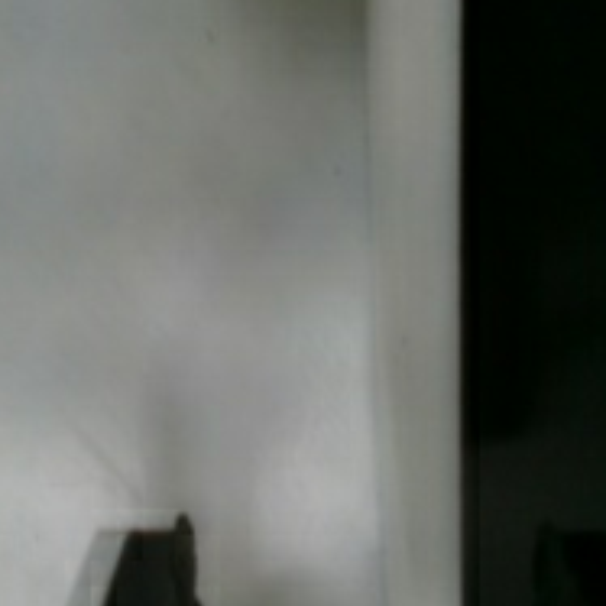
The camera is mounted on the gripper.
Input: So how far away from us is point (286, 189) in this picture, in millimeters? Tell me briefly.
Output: Looks like 93 mm.
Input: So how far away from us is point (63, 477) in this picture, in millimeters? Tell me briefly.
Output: Looks like 104 mm.
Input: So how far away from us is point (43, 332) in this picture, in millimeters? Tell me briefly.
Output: Looks like 98 mm.
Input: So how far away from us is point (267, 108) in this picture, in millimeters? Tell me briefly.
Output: Looks like 91 mm.
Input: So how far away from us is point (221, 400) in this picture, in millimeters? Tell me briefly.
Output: Looks like 101 mm.
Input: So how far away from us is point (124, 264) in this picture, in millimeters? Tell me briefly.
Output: Looks like 96 mm.
